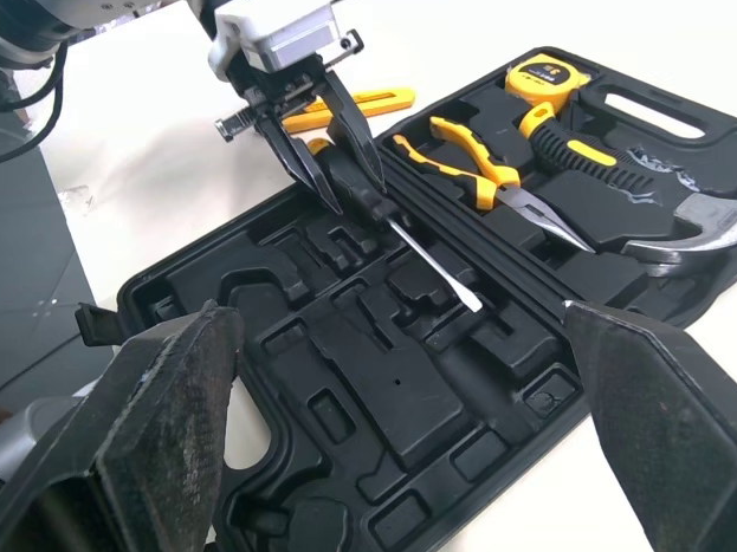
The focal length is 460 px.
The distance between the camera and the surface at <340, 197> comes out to thirty-one centimetres.
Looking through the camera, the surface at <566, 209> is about twenty-eight centimetres away.
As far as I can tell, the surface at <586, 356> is nine centimetres from the camera.
